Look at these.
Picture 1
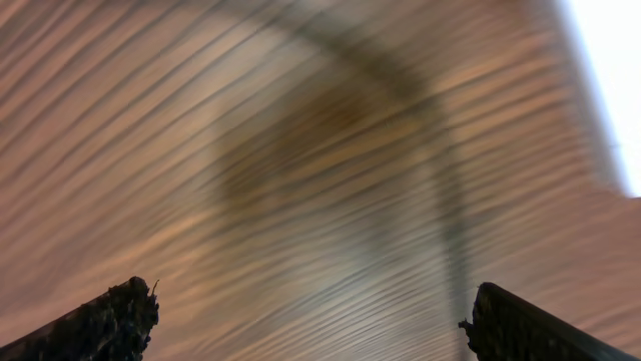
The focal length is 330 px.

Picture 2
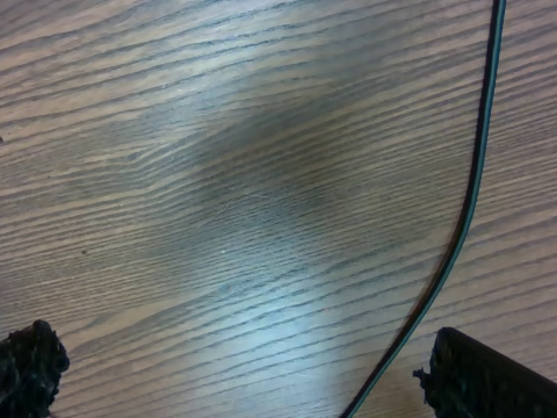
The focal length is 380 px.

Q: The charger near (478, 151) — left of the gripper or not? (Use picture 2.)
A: nope
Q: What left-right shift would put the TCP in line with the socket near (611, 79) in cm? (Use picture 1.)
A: 11.6 centimetres right
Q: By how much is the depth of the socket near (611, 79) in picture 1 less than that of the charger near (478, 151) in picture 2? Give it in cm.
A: 7.0 centimetres
